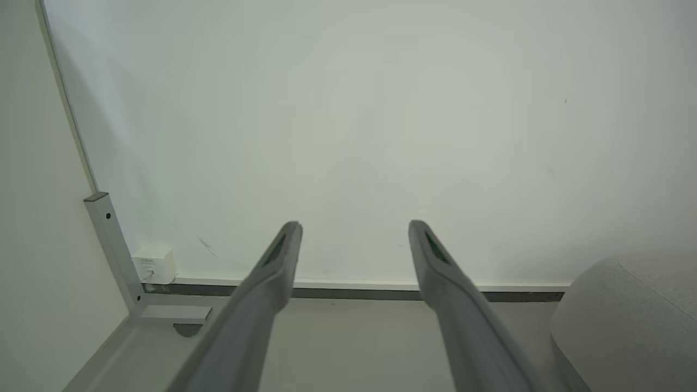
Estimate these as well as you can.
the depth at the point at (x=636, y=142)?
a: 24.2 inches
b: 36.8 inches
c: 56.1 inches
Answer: a
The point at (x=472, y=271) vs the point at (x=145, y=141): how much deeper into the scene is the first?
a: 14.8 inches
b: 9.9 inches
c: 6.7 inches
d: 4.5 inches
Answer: c
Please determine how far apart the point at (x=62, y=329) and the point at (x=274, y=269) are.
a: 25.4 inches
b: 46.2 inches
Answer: a
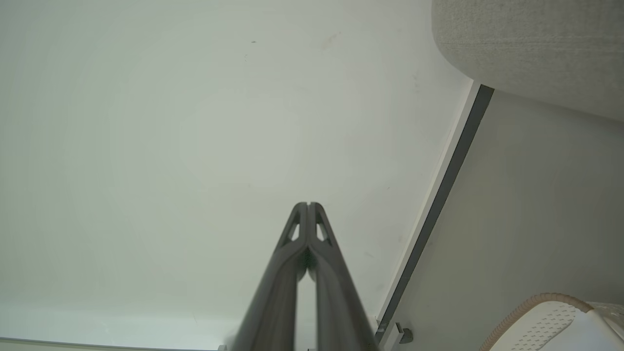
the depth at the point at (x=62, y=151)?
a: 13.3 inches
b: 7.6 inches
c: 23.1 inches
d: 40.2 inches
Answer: c
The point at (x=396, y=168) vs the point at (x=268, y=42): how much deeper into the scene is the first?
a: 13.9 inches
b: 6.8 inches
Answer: b
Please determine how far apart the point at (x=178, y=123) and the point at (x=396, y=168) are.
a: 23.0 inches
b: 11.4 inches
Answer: a
